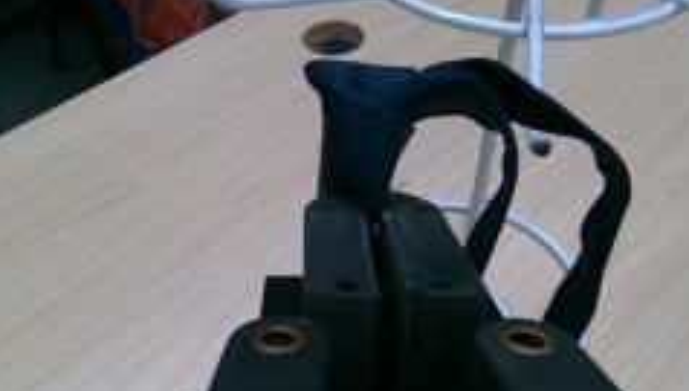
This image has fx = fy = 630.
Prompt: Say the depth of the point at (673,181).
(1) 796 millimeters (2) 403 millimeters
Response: 2

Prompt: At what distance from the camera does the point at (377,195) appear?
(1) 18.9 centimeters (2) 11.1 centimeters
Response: 2

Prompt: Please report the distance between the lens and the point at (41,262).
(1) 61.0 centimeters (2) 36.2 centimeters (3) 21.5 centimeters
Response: 2

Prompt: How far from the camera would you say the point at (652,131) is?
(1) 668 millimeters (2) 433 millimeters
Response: 2

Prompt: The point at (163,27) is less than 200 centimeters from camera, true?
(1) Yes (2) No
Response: 1

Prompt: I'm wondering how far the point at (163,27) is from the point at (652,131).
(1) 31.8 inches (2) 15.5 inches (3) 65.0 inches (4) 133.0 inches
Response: 1

